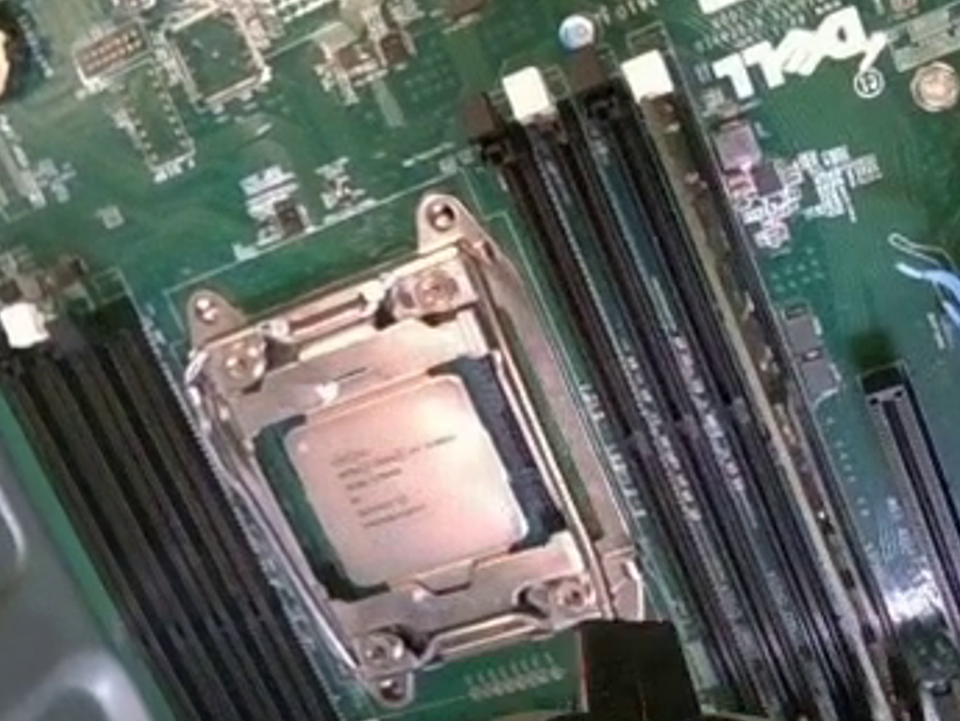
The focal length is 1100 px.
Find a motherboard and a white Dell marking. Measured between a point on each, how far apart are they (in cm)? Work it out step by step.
Motherboard: pixel (641, 126), depth ≈ 19.6 cm
White Dell marking: pixel (838, 37), depth ≈ 19.3 cm
Gap across the image ≈ 3.8 cm
Depth gap = 19.6 - 19.3 = 0.3 cm
Total distance = √(gap across the image² + depth gap²) = √(3.8² + 0.3²) = 3.8 cm
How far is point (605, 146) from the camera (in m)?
0.201
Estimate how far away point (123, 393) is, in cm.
23.8
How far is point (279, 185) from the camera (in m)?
0.221
